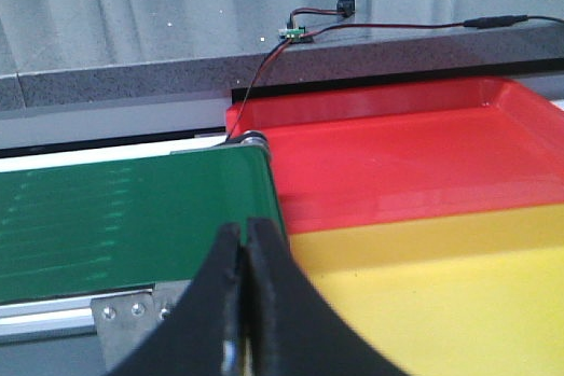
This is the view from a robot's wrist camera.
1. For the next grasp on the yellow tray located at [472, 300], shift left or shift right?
Right
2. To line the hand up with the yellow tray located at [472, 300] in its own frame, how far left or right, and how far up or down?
147 millimeters to the right, then 162 millimeters down
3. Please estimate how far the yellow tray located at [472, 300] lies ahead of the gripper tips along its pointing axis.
~188 millimeters
